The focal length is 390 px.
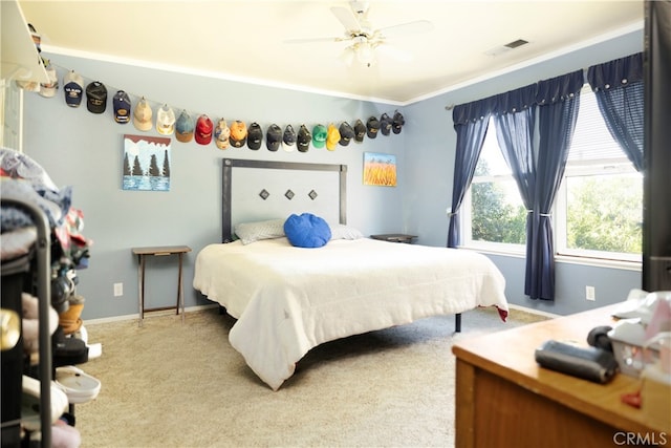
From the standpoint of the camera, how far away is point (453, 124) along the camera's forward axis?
4617mm

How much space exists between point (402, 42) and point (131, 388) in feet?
10.7

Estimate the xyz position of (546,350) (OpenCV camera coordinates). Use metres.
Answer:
(0.41, 0.25, 0.76)

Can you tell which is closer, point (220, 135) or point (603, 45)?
point (603, 45)

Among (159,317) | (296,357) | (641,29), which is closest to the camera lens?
(296,357)

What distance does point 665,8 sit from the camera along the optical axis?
687mm

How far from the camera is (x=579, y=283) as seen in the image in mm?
3473

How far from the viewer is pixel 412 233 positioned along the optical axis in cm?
529

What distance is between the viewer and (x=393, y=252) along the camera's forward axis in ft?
11.1

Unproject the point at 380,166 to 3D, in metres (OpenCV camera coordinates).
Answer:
(0.59, -0.76, 5.17)

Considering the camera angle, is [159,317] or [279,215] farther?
[279,215]

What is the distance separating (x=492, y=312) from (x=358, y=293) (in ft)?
6.80

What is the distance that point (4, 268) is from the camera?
73 centimetres

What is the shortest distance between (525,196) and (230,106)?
3.16 meters

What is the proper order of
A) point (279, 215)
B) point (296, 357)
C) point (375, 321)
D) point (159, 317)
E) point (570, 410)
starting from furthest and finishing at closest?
point (279, 215), point (159, 317), point (375, 321), point (296, 357), point (570, 410)

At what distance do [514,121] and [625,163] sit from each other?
1053 mm

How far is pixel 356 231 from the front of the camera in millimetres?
4516

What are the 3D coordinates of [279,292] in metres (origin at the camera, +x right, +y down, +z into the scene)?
(-0.32, 0.39, 2.26)

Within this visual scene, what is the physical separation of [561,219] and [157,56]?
160 inches

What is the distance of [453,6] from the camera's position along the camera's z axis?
280 centimetres

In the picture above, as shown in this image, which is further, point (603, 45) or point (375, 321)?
point (603, 45)

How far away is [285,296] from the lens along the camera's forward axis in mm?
2246

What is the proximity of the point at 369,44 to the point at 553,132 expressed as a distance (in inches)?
74.6
